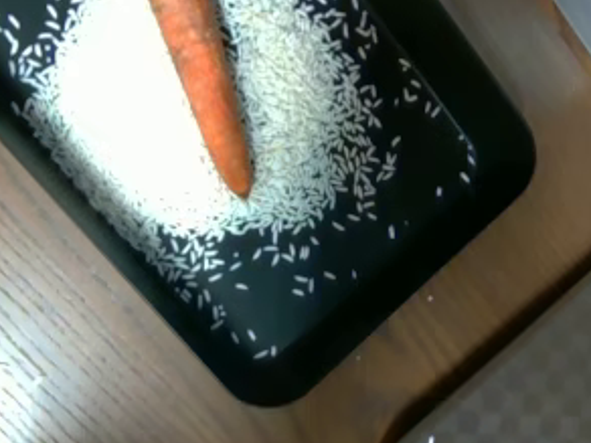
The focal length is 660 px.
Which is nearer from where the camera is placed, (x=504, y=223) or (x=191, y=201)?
(x=191, y=201)

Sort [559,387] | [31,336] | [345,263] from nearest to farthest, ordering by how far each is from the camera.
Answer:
[31,336] < [345,263] < [559,387]

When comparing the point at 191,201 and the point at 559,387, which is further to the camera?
the point at 559,387

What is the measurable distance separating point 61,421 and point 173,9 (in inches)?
7.64

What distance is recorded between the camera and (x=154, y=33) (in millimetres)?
307

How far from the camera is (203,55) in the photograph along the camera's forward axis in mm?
294

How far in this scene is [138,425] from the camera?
311 millimetres

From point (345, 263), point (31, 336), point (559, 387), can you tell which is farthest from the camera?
point (559, 387)

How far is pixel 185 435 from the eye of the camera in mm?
316

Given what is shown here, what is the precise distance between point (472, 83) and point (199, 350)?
18.6 centimetres

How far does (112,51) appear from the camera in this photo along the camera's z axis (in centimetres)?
30.3

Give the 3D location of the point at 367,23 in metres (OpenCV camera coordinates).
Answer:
(0.036, -0.098, 0.331)

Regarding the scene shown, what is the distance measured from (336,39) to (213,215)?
0.106 m

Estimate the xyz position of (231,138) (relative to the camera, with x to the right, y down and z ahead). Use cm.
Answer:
(-2.9, -3.8, 30.4)

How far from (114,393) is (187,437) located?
4.1cm

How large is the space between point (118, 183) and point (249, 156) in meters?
0.062

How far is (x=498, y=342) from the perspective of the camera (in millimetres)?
352

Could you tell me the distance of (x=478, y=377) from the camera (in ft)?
1.130

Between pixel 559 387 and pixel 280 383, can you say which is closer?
pixel 280 383

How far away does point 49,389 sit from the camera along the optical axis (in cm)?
30.3

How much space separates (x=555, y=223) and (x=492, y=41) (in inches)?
4.11

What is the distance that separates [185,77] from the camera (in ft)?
0.981

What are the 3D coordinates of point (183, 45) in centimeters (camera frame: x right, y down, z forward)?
(-4.9, -7.7, 29.4)
